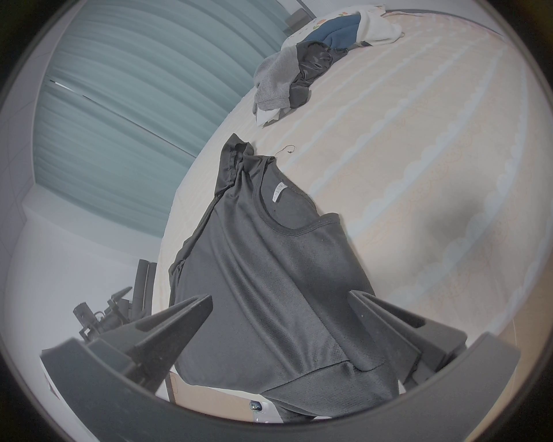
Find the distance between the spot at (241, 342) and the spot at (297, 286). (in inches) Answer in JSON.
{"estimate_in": 4.8}
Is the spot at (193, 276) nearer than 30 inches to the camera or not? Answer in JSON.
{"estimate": true}
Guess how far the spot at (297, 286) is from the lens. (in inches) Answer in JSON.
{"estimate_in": 5.7}
